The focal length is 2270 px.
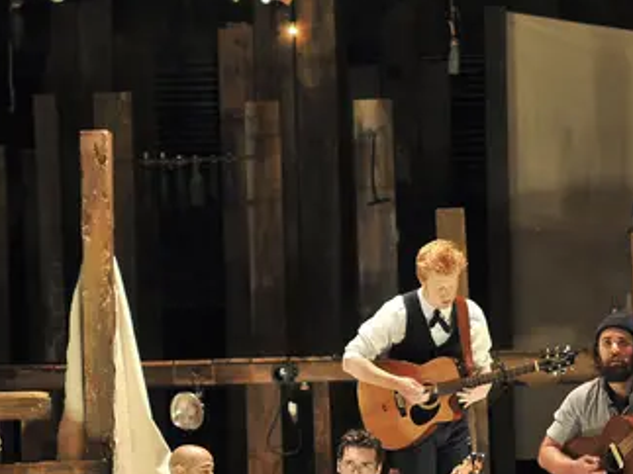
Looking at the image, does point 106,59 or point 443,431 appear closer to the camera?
point 443,431

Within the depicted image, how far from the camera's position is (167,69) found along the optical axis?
14590mm

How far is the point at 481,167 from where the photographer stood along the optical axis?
1456 cm

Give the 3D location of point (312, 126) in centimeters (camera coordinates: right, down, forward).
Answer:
(-2, -66, 1348)

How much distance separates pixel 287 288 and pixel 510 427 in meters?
1.59

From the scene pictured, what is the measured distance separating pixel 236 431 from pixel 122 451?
2000 mm

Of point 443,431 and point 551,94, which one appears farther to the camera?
point 551,94

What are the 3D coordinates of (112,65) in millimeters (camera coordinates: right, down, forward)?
(-1285, -1081, 14318)

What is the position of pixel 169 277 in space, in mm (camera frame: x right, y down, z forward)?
(-936, 256, 14479)

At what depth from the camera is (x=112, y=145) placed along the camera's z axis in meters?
13.4

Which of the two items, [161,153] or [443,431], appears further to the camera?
[161,153]

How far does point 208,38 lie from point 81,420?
3448 millimetres

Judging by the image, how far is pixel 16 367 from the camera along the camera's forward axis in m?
12.9

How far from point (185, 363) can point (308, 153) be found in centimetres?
171

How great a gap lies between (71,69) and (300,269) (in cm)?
213

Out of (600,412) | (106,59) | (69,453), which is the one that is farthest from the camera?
(106,59)

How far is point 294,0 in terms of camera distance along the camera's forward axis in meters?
13.7

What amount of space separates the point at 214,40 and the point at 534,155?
7.46 feet

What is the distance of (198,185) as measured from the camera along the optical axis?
1438 centimetres

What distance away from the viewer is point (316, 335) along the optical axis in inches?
530

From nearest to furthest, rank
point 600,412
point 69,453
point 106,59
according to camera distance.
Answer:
point 600,412, point 69,453, point 106,59

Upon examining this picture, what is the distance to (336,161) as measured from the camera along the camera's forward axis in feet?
44.1

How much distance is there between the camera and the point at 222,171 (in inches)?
560
